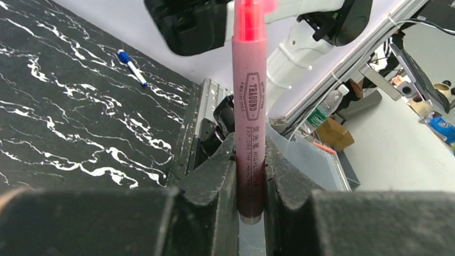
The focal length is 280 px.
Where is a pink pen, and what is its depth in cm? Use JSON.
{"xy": [249, 41], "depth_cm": 8.8}
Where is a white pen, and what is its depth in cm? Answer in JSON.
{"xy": [125, 59], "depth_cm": 62.6}
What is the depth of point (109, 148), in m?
0.45
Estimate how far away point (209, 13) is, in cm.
25.5
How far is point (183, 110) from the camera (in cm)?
65.0
